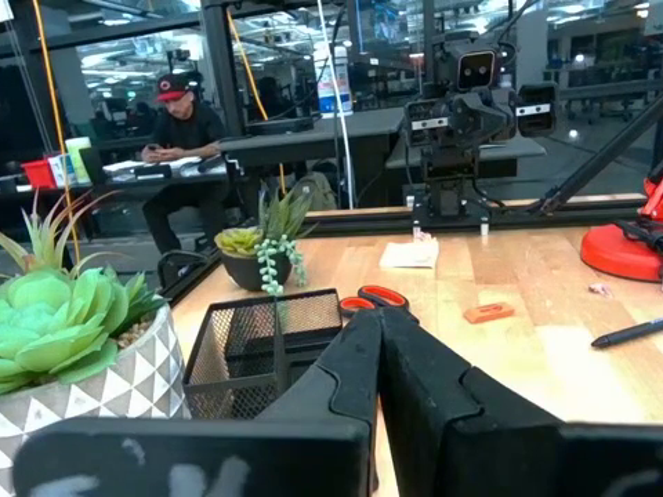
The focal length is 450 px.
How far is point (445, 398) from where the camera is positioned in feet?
0.210

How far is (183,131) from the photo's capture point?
235.7 cm

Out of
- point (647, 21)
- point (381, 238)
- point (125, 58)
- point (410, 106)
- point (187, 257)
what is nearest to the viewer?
point (410, 106)

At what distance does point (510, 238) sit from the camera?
26.85 inches

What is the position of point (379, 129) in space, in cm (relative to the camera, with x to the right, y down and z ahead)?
(11.1, -27.9, 104.8)

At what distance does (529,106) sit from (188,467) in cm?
61.3

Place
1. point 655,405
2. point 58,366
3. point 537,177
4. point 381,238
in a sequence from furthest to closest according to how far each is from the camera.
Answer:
point 537,177 > point 381,238 > point 655,405 > point 58,366

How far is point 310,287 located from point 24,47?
391.5 centimetres

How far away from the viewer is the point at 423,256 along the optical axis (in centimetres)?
64.4

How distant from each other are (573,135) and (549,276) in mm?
3199

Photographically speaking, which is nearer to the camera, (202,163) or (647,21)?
(202,163)

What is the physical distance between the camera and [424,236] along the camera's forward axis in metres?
0.722

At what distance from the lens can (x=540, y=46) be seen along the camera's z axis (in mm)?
3124

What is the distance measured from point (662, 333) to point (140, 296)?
0.446 m

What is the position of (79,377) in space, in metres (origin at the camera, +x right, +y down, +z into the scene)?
(-0.125, 0.064, 0.218)

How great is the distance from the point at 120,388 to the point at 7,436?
5.5 centimetres

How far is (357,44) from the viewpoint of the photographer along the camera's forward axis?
3.460ft

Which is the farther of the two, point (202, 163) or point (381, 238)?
point (202, 163)

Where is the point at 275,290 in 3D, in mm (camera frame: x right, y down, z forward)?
(-69, 52, 547)

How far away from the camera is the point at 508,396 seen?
63 mm

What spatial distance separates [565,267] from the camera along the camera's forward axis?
56.5cm

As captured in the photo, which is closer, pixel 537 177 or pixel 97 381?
pixel 97 381

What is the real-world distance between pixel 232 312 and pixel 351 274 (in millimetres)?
298
